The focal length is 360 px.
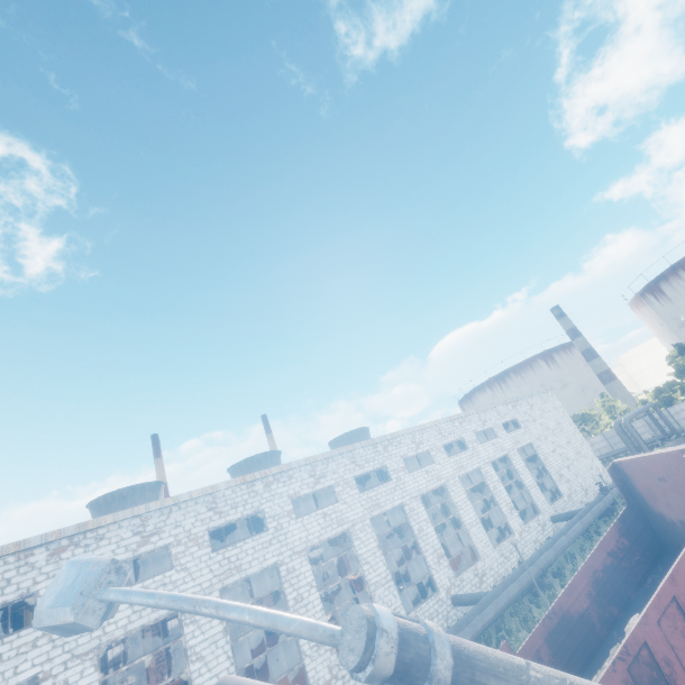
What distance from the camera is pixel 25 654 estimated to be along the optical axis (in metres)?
12.4

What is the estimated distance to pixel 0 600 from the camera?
12822 mm

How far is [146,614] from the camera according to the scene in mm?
14452

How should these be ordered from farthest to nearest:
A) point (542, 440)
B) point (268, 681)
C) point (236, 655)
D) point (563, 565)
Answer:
1. point (542, 440)
2. point (236, 655)
3. point (563, 565)
4. point (268, 681)

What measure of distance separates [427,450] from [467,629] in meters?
11.9

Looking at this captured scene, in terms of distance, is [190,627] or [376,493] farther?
[376,493]

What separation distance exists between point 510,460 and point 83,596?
34586 millimetres

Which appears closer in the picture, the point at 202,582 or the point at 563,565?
the point at 202,582

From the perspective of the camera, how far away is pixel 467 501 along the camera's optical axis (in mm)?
26195

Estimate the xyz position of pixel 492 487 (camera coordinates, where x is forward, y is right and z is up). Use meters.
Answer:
(28.25, 11.85, -11.64)

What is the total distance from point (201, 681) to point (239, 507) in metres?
6.45

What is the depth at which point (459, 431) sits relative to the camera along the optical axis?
30.0 metres

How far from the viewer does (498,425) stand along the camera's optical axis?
33.2 meters

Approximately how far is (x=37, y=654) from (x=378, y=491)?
16610 millimetres

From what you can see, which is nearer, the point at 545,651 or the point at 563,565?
the point at 545,651

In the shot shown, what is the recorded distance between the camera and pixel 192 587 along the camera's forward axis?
15.6 metres

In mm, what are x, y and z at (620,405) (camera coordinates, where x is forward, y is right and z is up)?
(54267, 42335, -9975)

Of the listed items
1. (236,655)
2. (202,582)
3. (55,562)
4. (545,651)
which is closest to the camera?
(545,651)

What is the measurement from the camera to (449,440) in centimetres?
2882

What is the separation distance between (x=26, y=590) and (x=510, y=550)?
27.3 m

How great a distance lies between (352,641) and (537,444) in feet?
129

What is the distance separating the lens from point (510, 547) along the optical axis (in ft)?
84.6

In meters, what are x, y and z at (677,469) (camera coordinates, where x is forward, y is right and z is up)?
(9.20, 8.67, -3.35)
